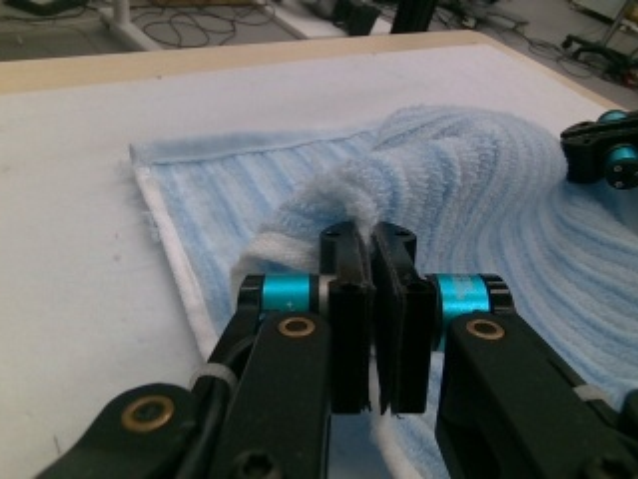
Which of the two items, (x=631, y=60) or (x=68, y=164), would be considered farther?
(x=631, y=60)

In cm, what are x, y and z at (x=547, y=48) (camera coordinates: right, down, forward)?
(152.5, -127.3, 285.9)

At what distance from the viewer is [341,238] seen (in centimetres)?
9.8

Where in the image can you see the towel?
(417, 170)

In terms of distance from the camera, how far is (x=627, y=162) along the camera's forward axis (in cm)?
19.3

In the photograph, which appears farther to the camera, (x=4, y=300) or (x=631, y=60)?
(x=631, y=60)

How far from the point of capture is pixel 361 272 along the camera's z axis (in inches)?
3.34

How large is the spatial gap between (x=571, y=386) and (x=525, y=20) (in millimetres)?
3723

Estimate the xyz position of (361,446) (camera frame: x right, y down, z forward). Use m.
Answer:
(0.014, 0.067, 0.139)

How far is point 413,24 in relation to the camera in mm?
1258

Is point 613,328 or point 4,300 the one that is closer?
point 4,300

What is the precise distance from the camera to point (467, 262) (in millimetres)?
182

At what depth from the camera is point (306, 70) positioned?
1.123 ft

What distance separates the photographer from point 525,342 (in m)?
0.067

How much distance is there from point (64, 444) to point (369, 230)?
10.4 centimetres

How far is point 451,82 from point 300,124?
0.669 feet

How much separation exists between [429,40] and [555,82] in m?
0.153

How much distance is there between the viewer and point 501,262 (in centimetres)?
19.1
